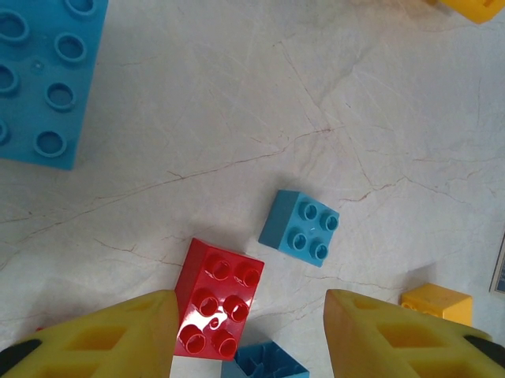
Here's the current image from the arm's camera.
If the screen darkens row by row starting at the top, which of the small blue brick at pixel (300,227) or the red brick at pixel (217,299) goes dark first?
A. the small blue brick
B. the red brick
A.
To put a marker next to the red brick at pixel (217,299) on the side nearest the small blue brick at pixel (300,227), should it go on the left or right of the red brick at pixel (217,299) in the photo?
A. right
B. left
A.
If I exchange the positions of the red brick at pixel (217,299) and the small blue brick at pixel (300,227), which way does the small blue brick at pixel (300,227) travel in this photo, right or left?
A. right
B. left
B.
Once the picture is rotated 180 degrees, which would have the smaller top-origin y pixel value, the small blue brick at pixel (300,227) or the red brick at pixel (217,299)?
A. the red brick
B. the small blue brick
A.
